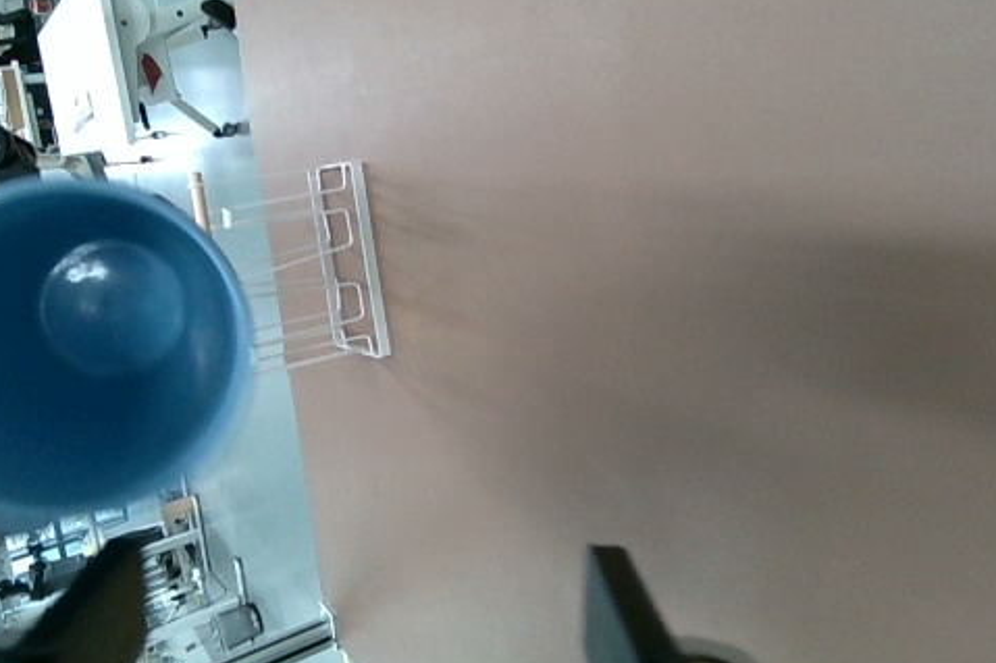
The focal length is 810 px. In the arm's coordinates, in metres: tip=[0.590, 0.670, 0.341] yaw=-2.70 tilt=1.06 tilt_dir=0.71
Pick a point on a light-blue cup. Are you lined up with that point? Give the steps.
Light-blue cup: at (57, 346)
Where the gripper would land if lowered straight down: right of the image
Gap right in the image ~ -0.119 m
Gap up in the image ~ 0.013 m
Image right, in the arm's axes = (cos(yaw), sin(yaw)) = (cos(-2.70), sin(-2.70)) = (-0.904, -0.427)
Image up, in the arm's axes = (-sin(yaw), cos(yaw)) = (0.427, -0.904)
Move = gap right * image right + gap up * image up = -0.119 * (-0.904, -0.427) + 0.013 * (0.427, -0.904) = (0.113, 0.039) m
Goal = tip + move = (0.590, 0.670) + (0.113, 0.039) = (0.703, 0.709) m
Distance to move = sqrt(0.113**2 + 0.039**2) = 0.120 m
Lined up (within 0.02 m)? 0.120 >= 0.02, so no
